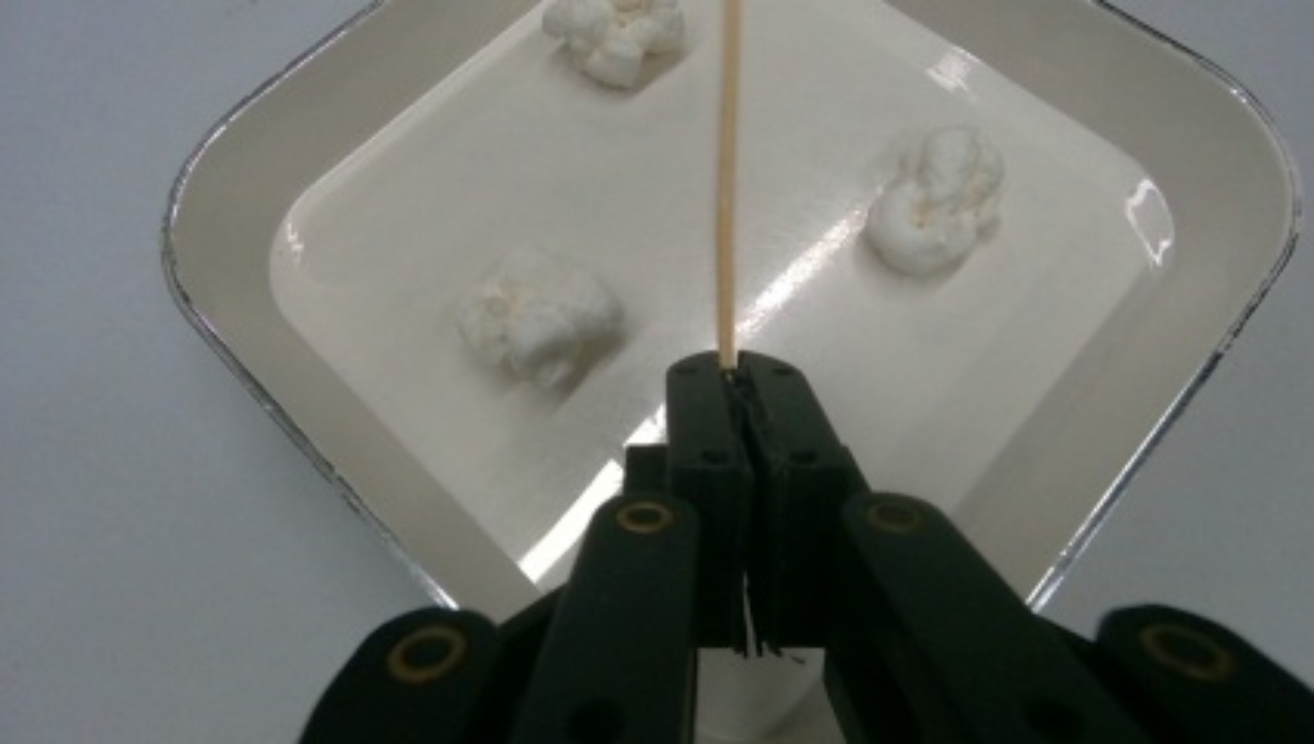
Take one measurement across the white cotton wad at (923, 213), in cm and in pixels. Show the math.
Real size: about 2.8 cm
Endpoints: (877, 253), (997, 150)
Apparent size = sqrt((997 - 877)^2 + (253 - 150)^2) = 158 px
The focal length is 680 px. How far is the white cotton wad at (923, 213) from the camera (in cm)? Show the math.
Depth = focal length * real size / apparent size = 680 * 2.8 / 158 = 12.1 cm
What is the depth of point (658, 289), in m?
0.125
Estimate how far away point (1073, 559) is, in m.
0.108
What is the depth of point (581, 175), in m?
0.133
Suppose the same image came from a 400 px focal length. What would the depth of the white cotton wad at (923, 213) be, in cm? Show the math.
Depth = focal length * real size / apparent size = 400 * 2.8 / 158 = 7.1 cm
